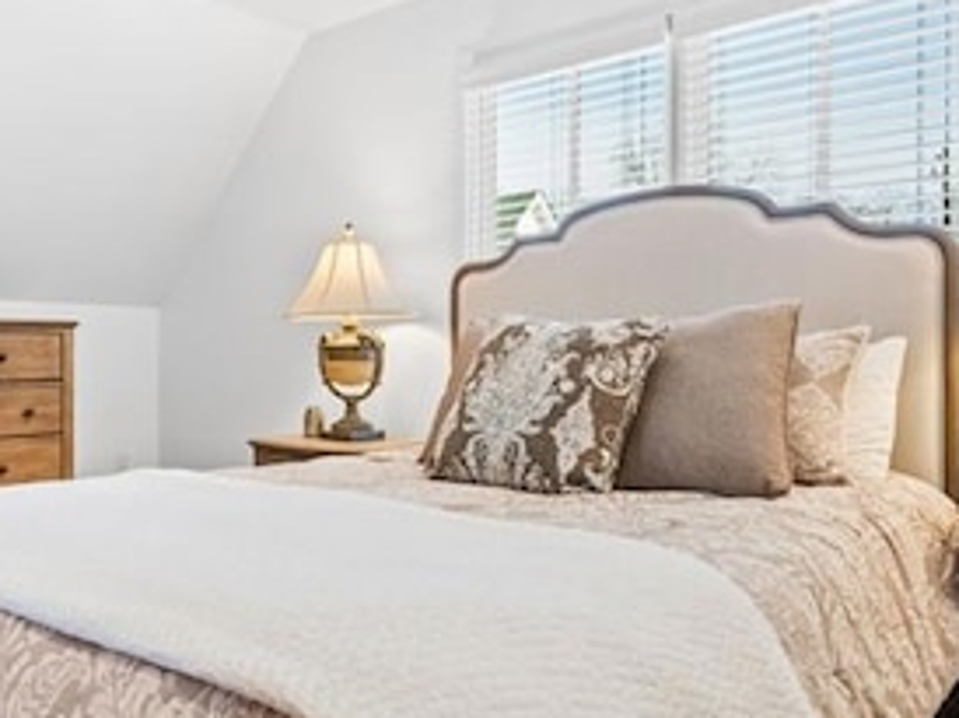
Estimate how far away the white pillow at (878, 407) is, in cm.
234.6
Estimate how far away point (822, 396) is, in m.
2.260
